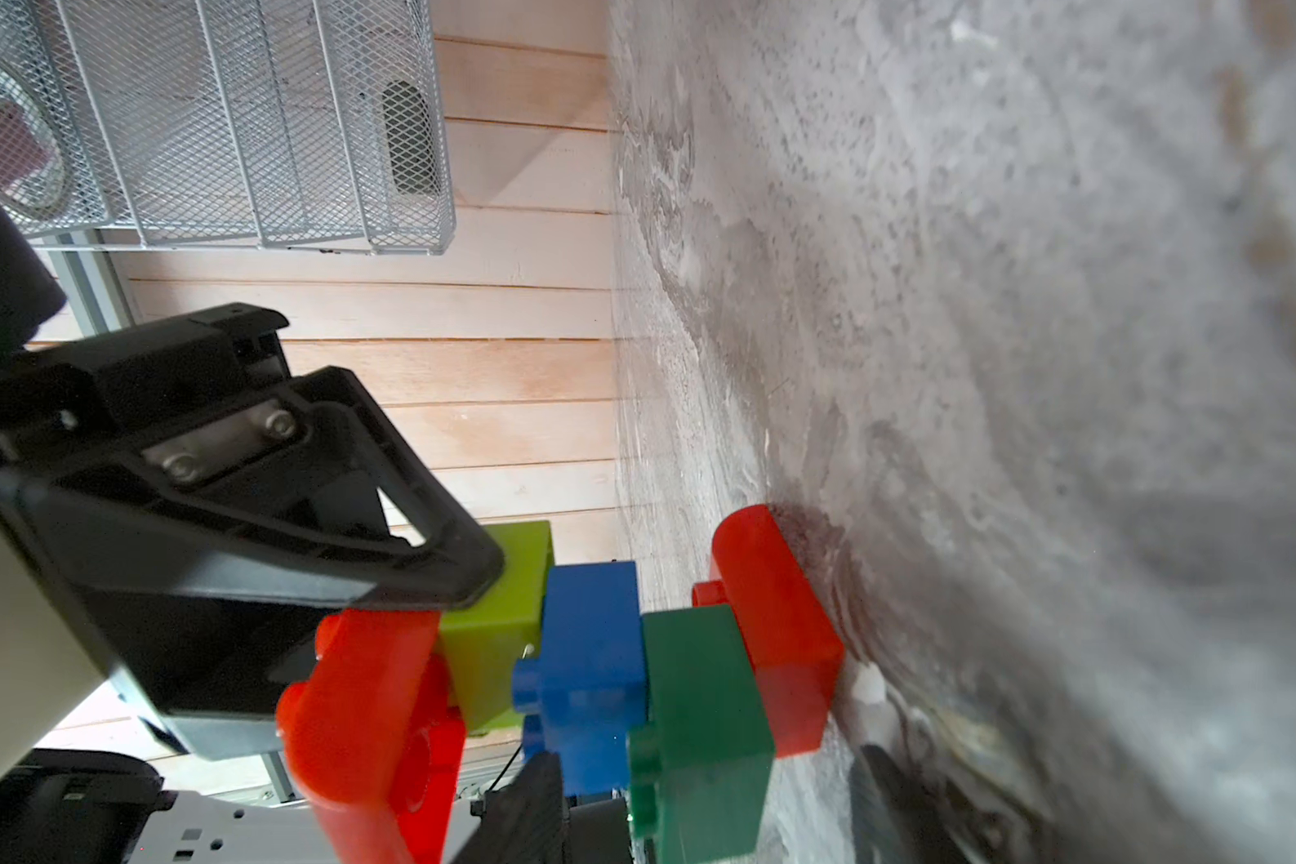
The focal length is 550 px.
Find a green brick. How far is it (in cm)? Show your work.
Location: (701, 756)
Opposite edges: (628, 739), (770, 735)
Span in the image = √((770 - 628)² + (739 - 735)²) = 142 px
True span ≈ 2.4 cm
Depth = focal length × true span / span in the image = 550 × 2.4 / 142 = 9.3 cm
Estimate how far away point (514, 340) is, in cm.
56.3
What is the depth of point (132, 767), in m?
0.309
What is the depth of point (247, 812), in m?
0.327
